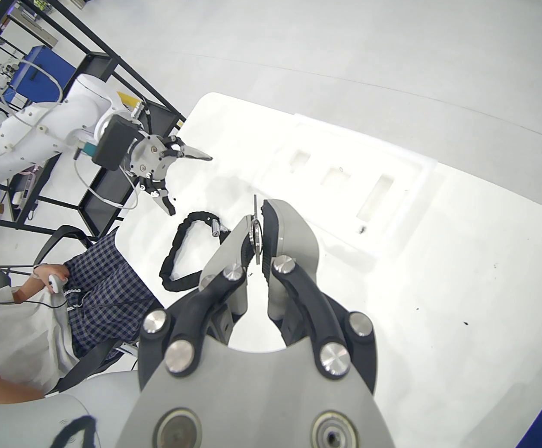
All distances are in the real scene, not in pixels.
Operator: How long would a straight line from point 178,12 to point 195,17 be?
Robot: 0.48 meters
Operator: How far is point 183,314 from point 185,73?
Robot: 2.37 meters
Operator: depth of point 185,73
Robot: 1.80 meters
